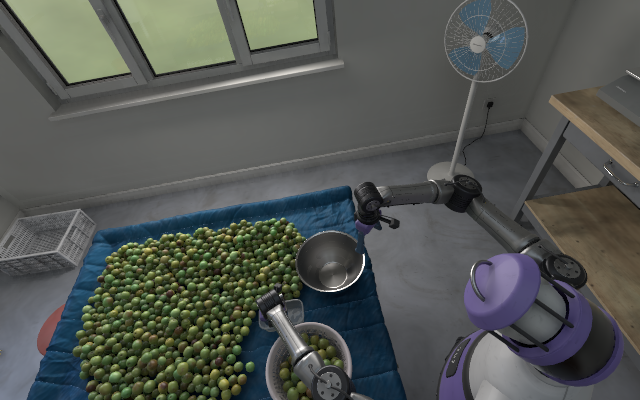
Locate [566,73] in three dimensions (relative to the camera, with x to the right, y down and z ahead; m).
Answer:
(1.599, -0.821, 2.062)

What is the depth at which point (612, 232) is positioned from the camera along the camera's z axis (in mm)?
1628

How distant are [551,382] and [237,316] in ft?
3.06

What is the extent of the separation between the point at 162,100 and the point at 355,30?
4.092ft

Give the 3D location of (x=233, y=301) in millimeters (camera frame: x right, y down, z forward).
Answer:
(-333, 391, 1223)

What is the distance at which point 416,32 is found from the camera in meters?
1.92

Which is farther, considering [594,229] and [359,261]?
[594,229]

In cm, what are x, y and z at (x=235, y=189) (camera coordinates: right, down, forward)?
(-67.3, -8.4, 253.3)

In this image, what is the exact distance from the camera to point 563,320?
1.557 feet

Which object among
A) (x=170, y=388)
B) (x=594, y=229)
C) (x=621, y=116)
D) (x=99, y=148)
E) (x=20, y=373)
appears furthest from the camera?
(x=99, y=148)

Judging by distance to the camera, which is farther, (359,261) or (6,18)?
(6,18)

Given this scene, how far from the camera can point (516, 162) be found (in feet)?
7.73

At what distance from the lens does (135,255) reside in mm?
1391

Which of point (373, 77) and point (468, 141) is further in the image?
point (468, 141)

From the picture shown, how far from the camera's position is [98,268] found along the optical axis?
1423 millimetres

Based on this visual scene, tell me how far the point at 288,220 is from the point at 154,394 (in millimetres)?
804

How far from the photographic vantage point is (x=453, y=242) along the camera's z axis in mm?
1981

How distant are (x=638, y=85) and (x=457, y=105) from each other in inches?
45.68

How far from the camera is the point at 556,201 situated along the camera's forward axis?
5.886 feet

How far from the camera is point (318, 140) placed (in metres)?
2.42

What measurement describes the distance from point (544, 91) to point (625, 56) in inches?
23.72

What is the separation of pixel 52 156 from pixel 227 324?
2.02 meters

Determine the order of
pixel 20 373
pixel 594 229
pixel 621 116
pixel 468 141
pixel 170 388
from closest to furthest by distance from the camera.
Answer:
pixel 170 388 < pixel 621 116 < pixel 594 229 < pixel 20 373 < pixel 468 141
